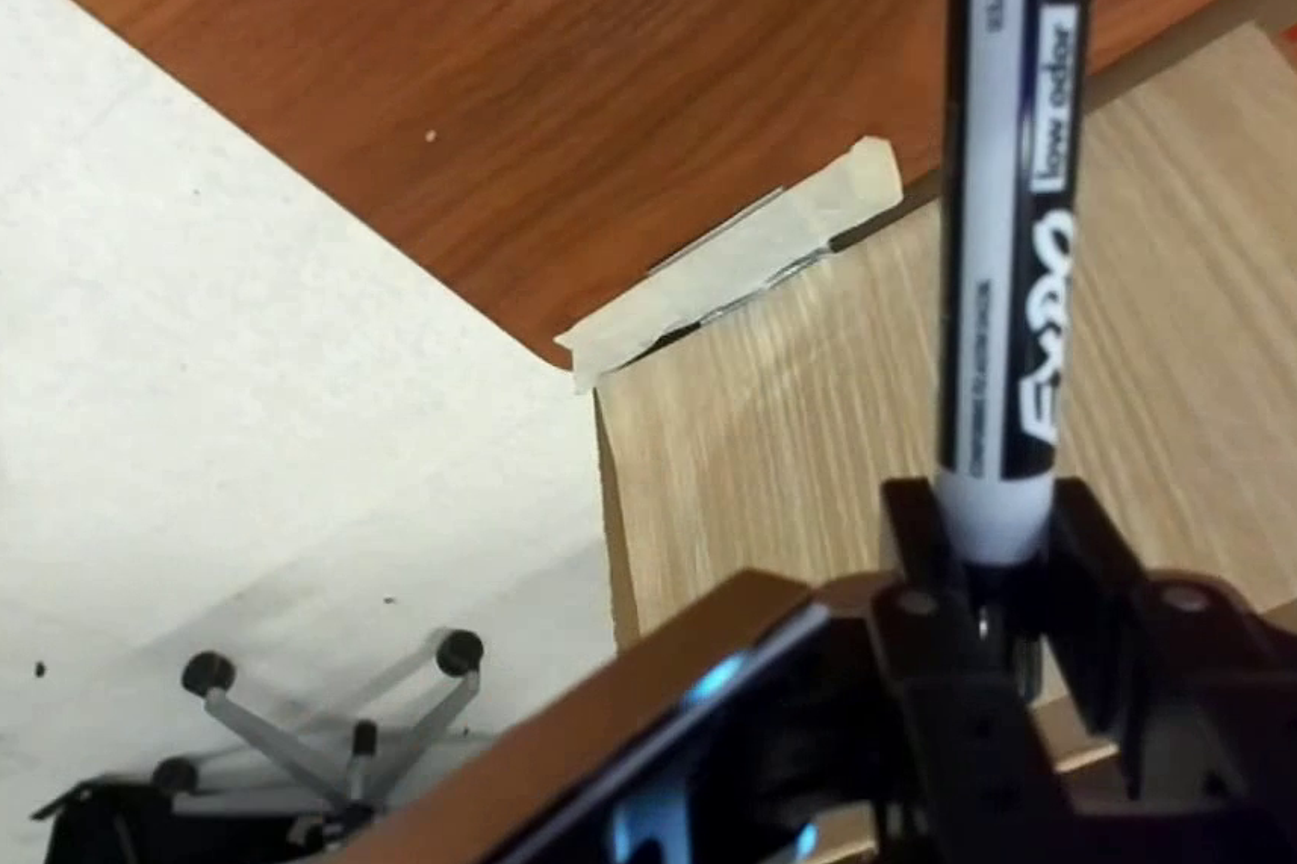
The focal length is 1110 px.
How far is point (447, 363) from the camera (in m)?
1.391
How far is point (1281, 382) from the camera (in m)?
0.237
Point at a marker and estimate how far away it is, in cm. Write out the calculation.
Location: (1025, 111)
Edges: (943, 220), (1073, 223)
Apparent size = sqrt((1073 - 943)^2 + (223 - 220)^2) = 130 px
Physical size: about 1.6 cm
Depth = focal length * physical size / apparent size = 1110 * 1.6 / 130 = 13.7 cm
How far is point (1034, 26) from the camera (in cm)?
12.3
